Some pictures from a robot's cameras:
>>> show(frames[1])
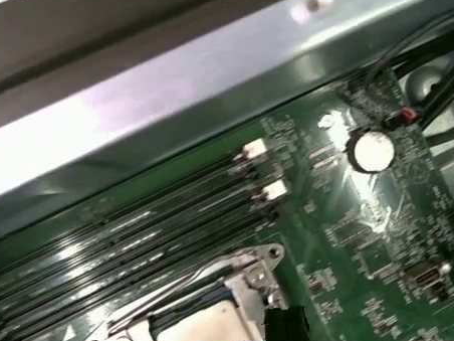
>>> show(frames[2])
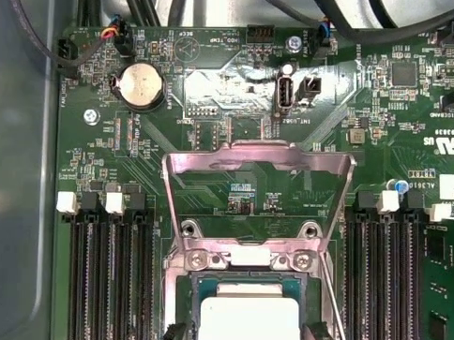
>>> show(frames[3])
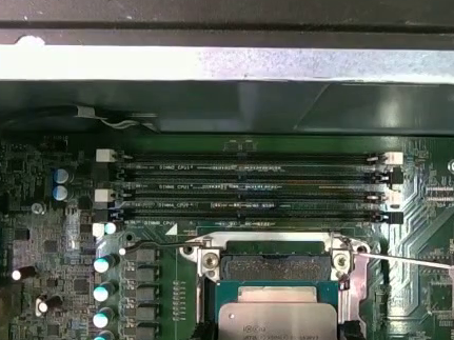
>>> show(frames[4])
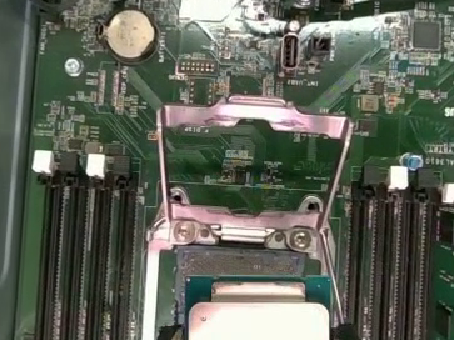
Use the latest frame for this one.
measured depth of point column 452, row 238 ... 0.18 meters.
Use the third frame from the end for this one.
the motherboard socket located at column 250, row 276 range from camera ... 0.16 meters.
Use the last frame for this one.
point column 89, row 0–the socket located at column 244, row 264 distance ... 0.13 meters.
